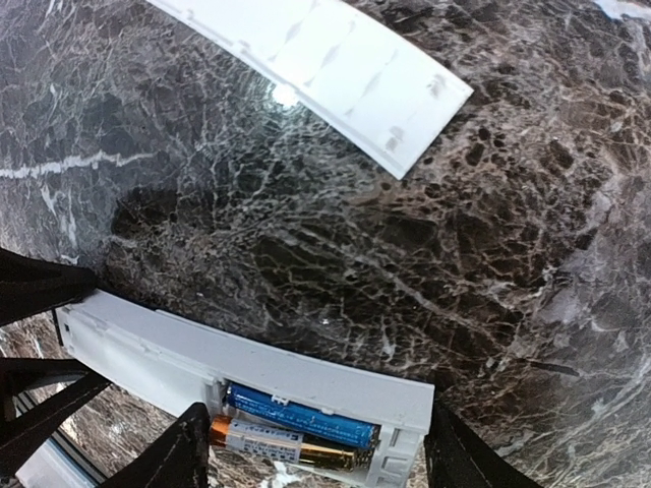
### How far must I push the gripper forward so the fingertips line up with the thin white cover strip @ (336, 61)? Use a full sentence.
The along-axis distance from the fingertips to the thin white cover strip @ (336, 61) works out to 0.03 m.

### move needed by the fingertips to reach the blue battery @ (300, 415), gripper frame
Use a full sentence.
To bring the fingertips to the blue battery @ (300, 415), the gripper must move 0.00 m left, 0.01 m up and 0.00 m back.

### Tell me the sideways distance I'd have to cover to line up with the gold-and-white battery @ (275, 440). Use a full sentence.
The horizontal offset in the image from the tool tip to the gold-and-white battery @ (275, 440) is 0.01 m left.

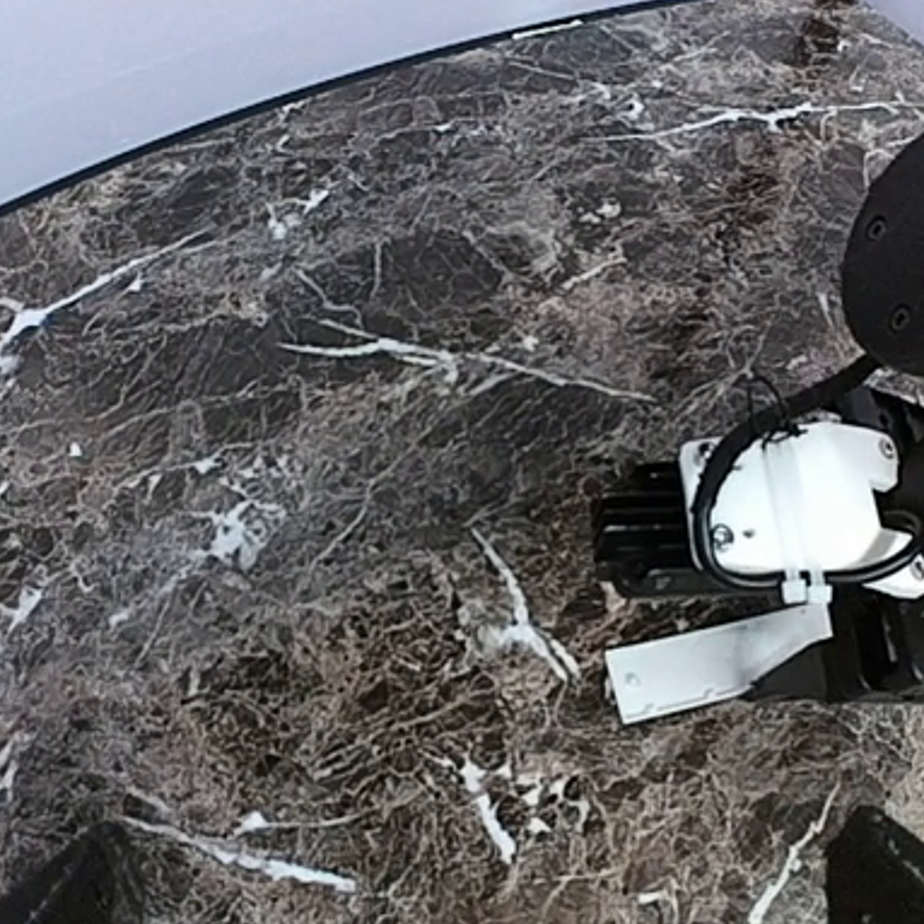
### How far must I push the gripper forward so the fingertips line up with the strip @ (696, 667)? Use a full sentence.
The along-axis distance from the fingertips to the strip @ (696, 667) works out to 0.18 m.

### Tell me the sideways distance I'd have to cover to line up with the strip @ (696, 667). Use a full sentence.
The horizontal offset in the image from the tool tip to the strip @ (696, 667) is 0.08 m right.

